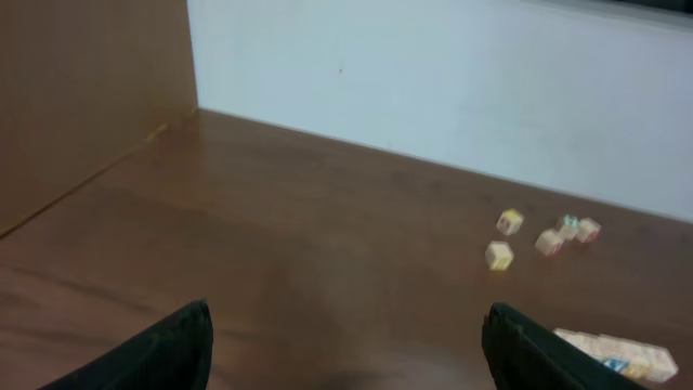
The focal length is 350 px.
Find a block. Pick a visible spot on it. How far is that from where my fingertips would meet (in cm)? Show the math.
Where the fingertips would meet: at (345, 320), depth ≈ 9.5 cm
Block: at (499, 254), depth ≈ 56.6 cm
Forward = object depth − fingertip depth = 56.6 − 9.5 = 47.1 cm
Right of the fingertips ≈ 24.4 cm
Down from the fingertips ≈ 6.0 cm
Total distance = √(forward² + right² + down²) = √(47.1² + 24.4² + 6.0²) = 53.4 cm
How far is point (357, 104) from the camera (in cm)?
79.4
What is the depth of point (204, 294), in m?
0.47
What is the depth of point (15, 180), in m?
0.50
